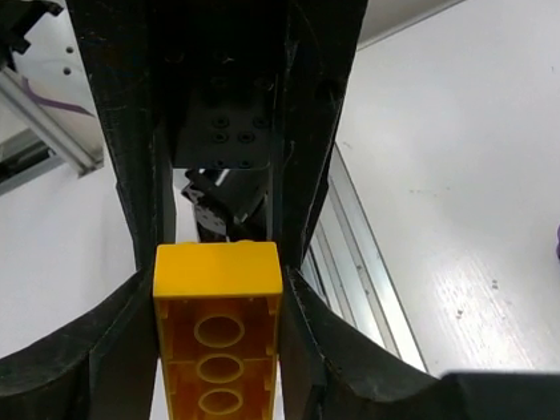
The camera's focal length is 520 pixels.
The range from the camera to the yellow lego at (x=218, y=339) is 13.6 centimeters.
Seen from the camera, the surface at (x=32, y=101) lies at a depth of 70.5 centimeters.
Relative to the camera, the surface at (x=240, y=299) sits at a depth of 13.0 centimeters.
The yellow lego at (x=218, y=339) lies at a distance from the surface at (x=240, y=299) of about 1.4 centimeters.
